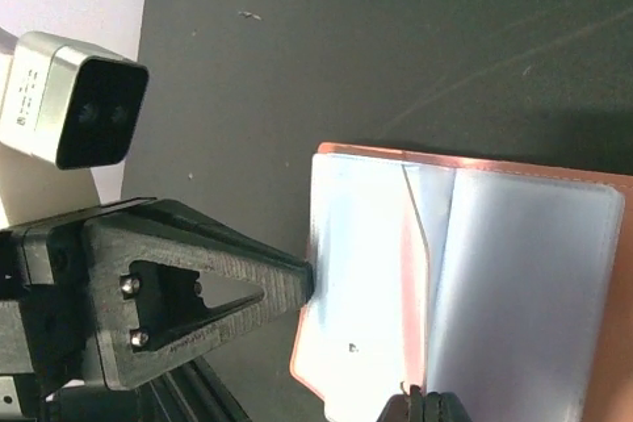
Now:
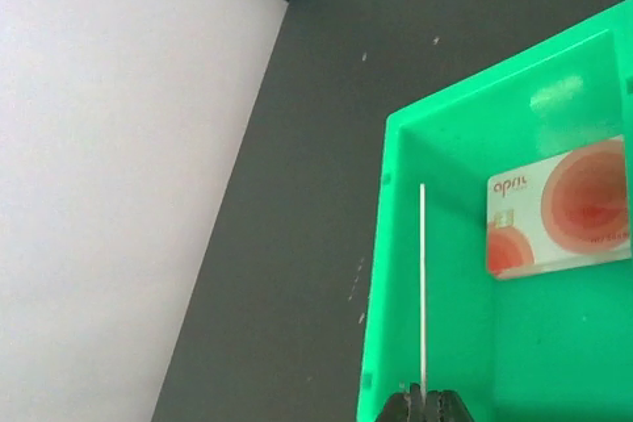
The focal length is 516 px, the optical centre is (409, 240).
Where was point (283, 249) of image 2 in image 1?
out of view
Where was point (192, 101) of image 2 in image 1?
out of view
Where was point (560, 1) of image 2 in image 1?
out of view
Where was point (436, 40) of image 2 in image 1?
out of view
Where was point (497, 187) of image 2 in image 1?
out of view
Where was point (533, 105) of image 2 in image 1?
out of view
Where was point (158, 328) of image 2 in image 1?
[131, 23]
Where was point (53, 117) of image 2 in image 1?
out of view
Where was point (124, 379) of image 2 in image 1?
hidden
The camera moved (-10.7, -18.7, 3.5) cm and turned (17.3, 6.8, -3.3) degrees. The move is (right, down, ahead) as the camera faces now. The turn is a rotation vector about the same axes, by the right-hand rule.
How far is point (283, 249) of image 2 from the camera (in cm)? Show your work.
Same point in image 1: out of view, so can't triangulate
Estimated depth ≈ 43.3 cm
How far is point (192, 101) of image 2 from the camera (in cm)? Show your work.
Same point in image 1: out of view, so can't triangulate
Estimated depth ≈ 58.0 cm
